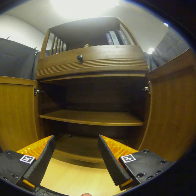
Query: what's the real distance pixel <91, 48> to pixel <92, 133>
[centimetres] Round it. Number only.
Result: 76
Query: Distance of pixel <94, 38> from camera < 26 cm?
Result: no
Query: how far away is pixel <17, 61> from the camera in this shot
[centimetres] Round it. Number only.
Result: 64
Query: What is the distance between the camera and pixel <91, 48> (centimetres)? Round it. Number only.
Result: 35
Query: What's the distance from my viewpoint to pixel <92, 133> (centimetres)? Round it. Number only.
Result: 76
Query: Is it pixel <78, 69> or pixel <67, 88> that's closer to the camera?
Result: pixel <78, 69>
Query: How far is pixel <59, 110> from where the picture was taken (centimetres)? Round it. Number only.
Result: 60
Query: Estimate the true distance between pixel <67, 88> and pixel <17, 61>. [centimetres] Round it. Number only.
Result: 81
